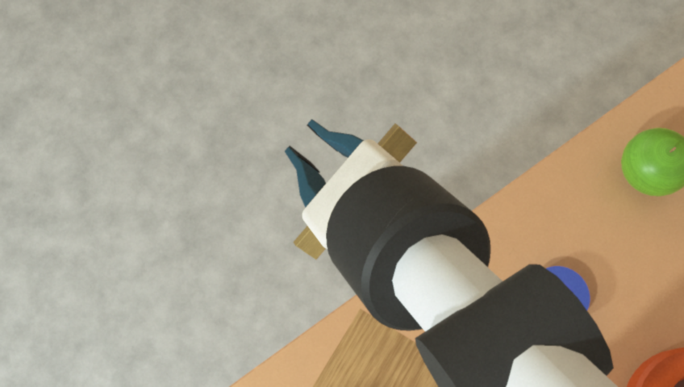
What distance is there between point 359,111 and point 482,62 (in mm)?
336

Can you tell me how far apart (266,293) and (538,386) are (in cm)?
142.9

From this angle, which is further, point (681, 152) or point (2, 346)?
point (2, 346)

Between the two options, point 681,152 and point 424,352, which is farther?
point 681,152

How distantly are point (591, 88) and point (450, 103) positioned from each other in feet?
1.151

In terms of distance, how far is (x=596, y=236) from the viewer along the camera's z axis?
81.2 cm

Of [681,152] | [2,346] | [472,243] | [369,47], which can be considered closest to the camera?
[472,243]

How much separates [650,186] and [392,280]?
1.734ft

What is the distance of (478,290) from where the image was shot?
0.307 metres

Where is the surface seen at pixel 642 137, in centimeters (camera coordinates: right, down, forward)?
(32.5, -6.1, 78.4)

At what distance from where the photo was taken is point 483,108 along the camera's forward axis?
70.00 inches

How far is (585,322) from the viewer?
0.277 m

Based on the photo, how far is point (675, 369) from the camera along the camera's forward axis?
0.736 m

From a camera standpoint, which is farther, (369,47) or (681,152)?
(369,47)

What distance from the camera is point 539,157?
1.739 metres

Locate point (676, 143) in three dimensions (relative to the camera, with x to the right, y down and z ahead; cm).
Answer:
(35.5, -5.3, 76.9)

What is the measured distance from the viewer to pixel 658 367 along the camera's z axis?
737mm

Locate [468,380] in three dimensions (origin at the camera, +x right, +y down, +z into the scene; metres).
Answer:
(0.047, 0.070, 0.272)

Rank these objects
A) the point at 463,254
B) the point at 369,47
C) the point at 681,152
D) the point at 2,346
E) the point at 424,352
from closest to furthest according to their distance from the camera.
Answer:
the point at 424,352
the point at 463,254
the point at 681,152
the point at 2,346
the point at 369,47

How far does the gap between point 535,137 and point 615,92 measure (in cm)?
23.4

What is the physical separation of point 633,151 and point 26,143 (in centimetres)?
147.8

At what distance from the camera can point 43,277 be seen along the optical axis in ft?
5.519

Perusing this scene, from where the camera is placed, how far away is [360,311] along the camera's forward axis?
0.794m
